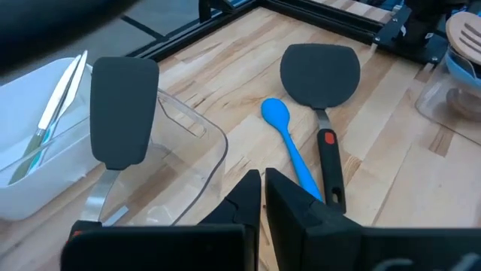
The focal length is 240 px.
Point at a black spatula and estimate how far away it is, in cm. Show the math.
Position in the image: (124, 75)
Opposite edges: (92, 145), (146, 152)
Apparent span = √((146 - 92)² + (152 - 145)²) = 54 px
Real span ≈ 6.1 cm
Depth = focal length × real span / apparent span = 240 × 6.1 / 54 = 27.1 cm
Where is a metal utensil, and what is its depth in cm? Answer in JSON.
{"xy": [62, 97], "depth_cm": 32.5}
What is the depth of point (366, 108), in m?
0.401
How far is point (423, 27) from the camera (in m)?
0.443
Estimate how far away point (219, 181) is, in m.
0.315
